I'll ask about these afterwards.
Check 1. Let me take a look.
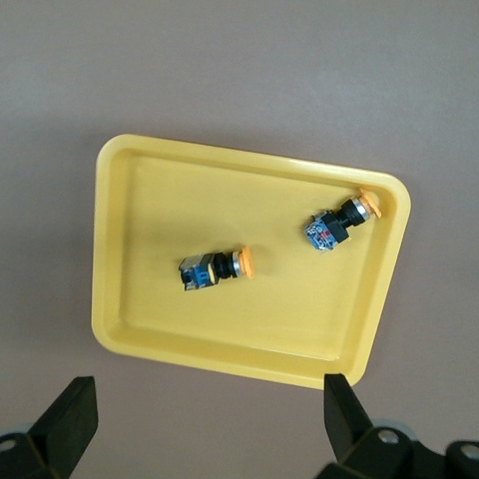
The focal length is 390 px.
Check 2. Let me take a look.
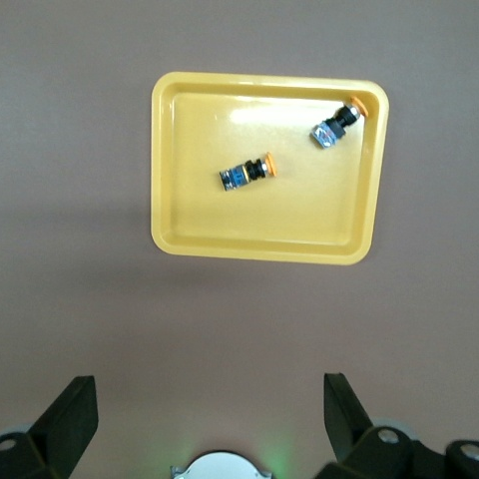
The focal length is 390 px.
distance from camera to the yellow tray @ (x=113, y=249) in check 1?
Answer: ~0.454 m
